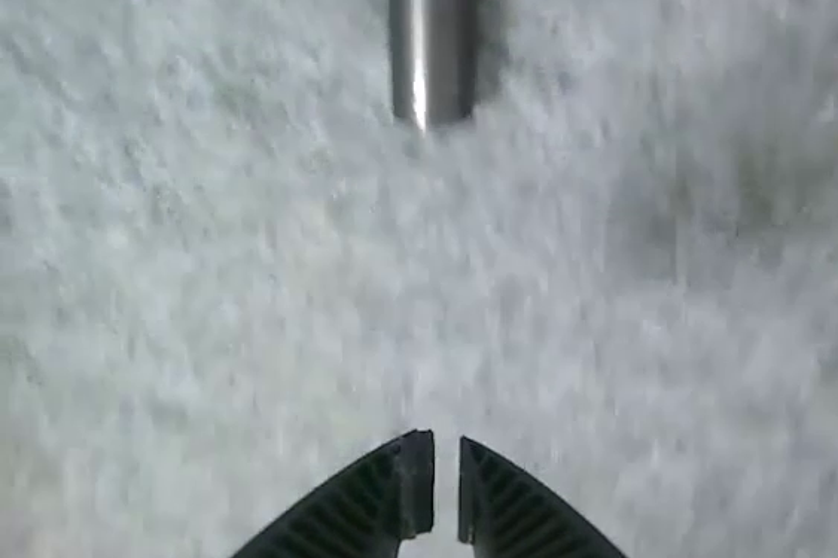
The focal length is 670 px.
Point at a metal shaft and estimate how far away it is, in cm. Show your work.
Location: (435, 54)
Opposite edges: (389, 59), (477, 59)
Apparent span = 477 − 389 = 88 px
True span ≈ 1.9 cm
Depth = focal length × true span ÷ apparent span = 670 × 1.9 ÷ 88 = 14.5 cm
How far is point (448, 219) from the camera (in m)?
0.166
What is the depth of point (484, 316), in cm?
18.0
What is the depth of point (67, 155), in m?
0.162
